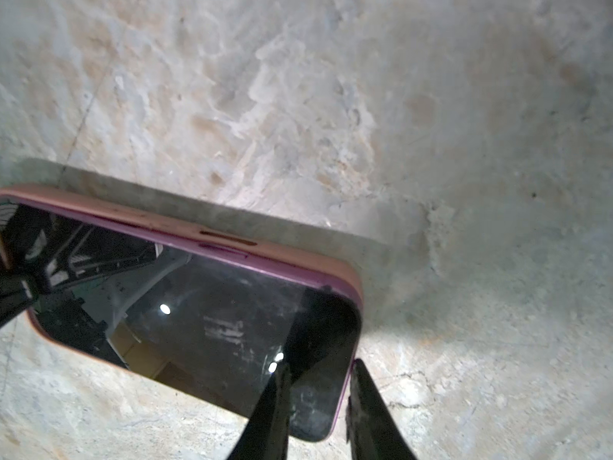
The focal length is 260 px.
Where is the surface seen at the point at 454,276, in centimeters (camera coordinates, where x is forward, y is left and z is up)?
(8.8, -5.2, -1.5)

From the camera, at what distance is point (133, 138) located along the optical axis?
96 millimetres

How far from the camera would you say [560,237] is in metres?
0.08

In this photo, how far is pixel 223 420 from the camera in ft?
0.47

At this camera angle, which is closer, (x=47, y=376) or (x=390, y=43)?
(x=390, y=43)

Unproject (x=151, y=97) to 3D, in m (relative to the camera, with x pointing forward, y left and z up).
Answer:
(0.089, 0.052, 0.042)

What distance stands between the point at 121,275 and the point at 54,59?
0.07 m

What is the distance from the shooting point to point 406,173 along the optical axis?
0.263 ft

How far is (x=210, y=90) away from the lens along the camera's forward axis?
85 millimetres

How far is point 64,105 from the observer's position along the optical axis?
9.7cm

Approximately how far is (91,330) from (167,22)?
12.2 cm

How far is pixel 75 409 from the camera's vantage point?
0.17 meters

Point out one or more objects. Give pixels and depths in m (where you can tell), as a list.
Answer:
- glass (218, 318)
- pink phone case (178, 227): 0.097 m

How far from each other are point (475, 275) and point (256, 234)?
3.11 inches

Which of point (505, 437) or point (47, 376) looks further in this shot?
point (47, 376)

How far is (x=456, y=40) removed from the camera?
66 mm

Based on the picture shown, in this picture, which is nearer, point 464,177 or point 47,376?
point 464,177

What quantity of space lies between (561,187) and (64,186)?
178mm
